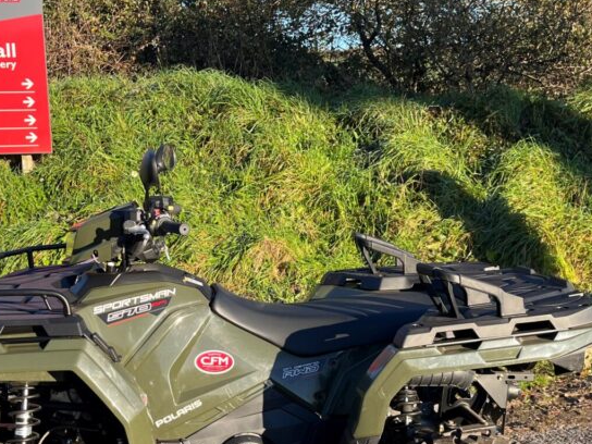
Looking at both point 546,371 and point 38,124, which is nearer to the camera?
point 546,371

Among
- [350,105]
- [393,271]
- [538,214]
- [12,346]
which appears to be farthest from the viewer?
[350,105]

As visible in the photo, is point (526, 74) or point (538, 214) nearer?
point (538, 214)

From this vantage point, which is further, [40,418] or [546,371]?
[546,371]

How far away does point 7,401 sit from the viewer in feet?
9.85

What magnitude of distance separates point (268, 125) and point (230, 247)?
1892 mm

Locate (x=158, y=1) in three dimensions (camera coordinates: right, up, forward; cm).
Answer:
(-174, 275, 1042)

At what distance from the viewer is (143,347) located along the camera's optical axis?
9.65ft

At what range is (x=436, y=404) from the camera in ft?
10.6

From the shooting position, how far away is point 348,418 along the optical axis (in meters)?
2.88

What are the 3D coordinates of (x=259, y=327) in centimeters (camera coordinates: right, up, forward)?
(-14, -40, 306)

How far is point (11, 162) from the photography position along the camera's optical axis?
8.32 m

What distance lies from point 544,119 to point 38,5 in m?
5.45

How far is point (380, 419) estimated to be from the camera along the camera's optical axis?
2813mm

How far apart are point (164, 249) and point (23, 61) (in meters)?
5.57

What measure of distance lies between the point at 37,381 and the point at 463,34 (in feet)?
26.0

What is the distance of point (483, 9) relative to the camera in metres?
9.56

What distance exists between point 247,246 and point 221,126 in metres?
1.89

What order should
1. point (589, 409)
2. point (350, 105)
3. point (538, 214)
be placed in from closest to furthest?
point (589, 409), point (538, 214), point (350, 105)

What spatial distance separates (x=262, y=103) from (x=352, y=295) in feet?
18.6

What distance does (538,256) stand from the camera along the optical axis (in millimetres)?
7386

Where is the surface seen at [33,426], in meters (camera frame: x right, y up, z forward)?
(-1.00, -0.78, 3.01)

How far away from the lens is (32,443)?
293 centimetres
